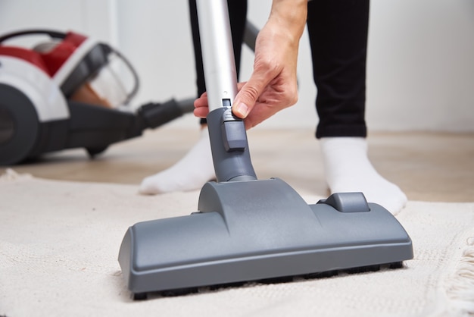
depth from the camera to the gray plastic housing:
720 mm.
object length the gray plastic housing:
255 mm.
